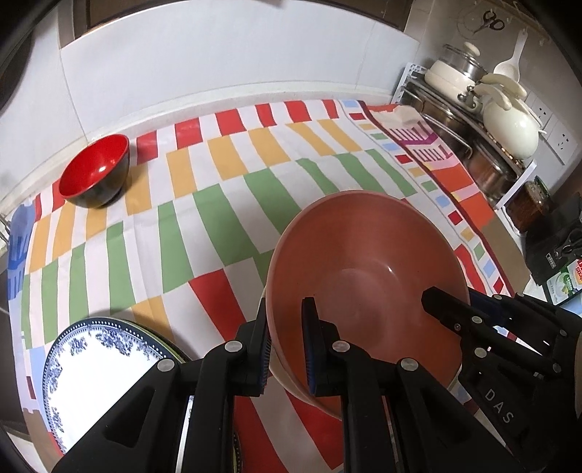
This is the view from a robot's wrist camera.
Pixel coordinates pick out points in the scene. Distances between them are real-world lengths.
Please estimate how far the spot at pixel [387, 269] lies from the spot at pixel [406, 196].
roughly 19.6cm
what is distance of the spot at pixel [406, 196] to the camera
roughly 28.7cm
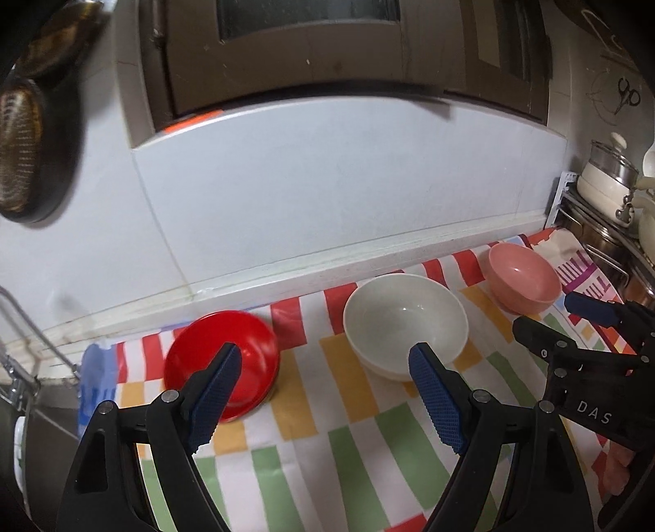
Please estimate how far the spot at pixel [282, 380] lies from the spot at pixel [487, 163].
roughly 38.8cm
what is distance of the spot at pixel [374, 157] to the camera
roughly 24.2cm
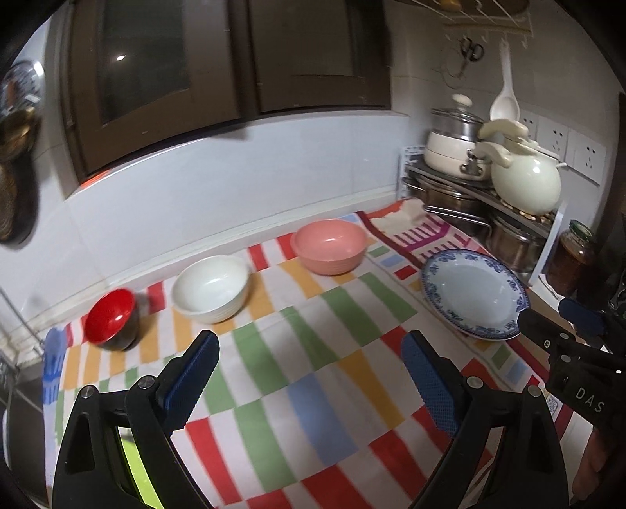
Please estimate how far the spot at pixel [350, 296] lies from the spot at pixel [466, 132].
roughly 39.5cm
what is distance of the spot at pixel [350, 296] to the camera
roughly 34.3cm
